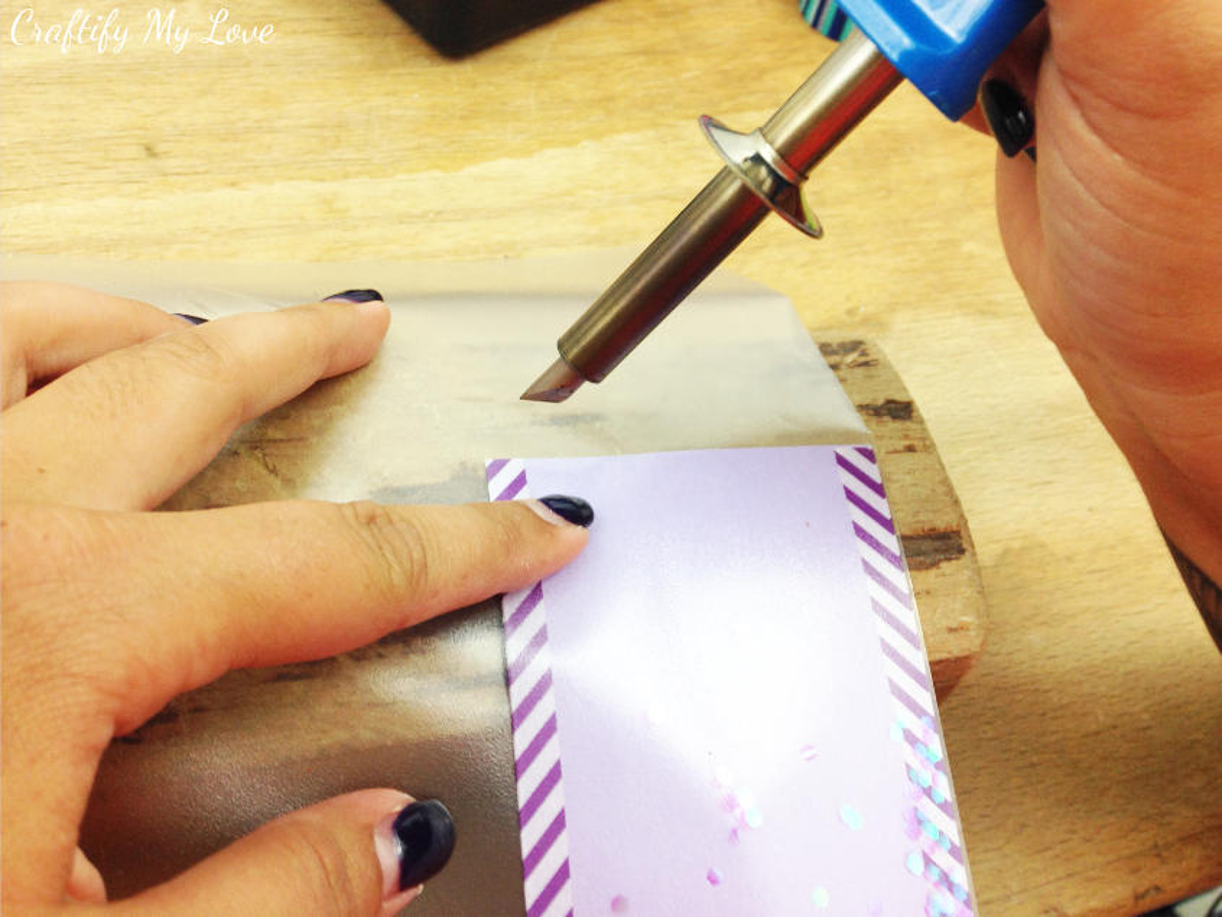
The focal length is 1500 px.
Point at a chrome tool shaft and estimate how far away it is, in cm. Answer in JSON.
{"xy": [724, 211], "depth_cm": 23.3}
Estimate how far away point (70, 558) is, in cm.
21.5
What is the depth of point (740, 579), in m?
0.269
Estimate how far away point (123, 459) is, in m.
0.238
